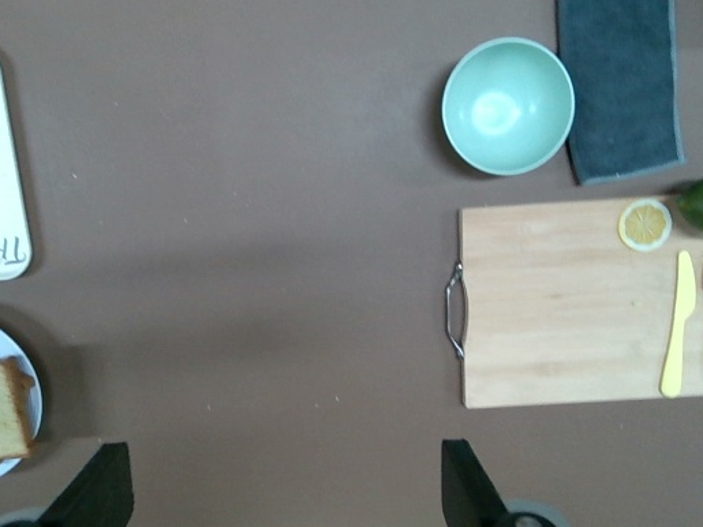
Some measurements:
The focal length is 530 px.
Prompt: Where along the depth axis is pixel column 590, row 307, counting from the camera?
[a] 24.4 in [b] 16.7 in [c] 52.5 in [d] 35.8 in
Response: [a]

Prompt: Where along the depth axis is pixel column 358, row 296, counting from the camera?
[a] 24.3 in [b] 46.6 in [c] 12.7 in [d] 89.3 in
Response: [a]

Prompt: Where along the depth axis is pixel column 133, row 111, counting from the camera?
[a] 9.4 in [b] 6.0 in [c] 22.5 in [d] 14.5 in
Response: [c]

